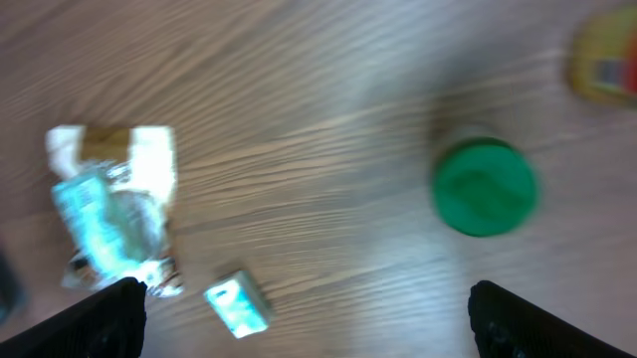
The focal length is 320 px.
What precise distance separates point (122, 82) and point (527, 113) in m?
0.407

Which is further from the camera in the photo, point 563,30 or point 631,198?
point 631,198

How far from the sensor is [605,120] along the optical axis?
248 mm

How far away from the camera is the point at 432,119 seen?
11.14 inches

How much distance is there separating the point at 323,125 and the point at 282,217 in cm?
11.5

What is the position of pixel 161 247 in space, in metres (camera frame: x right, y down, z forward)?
(-0.193, 0.087, 0.402)

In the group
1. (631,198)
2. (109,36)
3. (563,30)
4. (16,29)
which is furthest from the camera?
(16,29)

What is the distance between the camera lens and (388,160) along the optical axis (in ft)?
1.004

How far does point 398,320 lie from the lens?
361mm

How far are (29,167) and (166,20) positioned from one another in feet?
1.049

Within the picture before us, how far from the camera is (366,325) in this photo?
0.375m

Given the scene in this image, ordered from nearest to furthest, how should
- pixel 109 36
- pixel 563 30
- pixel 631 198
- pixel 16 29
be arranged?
pixel 563 30, pixel 631 198, pixel 109 36, pixel 16 29

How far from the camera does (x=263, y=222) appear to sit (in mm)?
369

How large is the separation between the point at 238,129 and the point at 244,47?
8.2 cm

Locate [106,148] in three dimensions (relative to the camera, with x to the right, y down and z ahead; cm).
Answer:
(-24.0, -3.3, 36.6)

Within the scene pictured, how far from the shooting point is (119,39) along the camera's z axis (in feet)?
1.136

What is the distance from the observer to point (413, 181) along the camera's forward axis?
30.5cm

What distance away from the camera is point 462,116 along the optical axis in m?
0.276

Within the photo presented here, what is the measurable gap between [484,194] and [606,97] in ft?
0.312

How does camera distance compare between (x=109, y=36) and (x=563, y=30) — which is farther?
(x=109, y=36)

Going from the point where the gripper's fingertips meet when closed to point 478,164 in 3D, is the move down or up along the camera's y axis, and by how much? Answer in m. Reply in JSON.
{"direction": "up", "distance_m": 0.043}

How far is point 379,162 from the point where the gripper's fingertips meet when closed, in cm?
22.8

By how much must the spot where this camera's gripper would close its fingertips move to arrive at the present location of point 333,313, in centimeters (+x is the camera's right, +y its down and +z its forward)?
(2.2, 12.8, 28.9)

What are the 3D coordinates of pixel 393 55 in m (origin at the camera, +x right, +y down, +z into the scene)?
(0.067, -0.105, 0.275)

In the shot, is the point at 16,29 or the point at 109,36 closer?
the point at 109,36

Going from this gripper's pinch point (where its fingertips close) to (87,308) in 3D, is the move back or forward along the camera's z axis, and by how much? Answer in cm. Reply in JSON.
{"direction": "back", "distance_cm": 2.3}
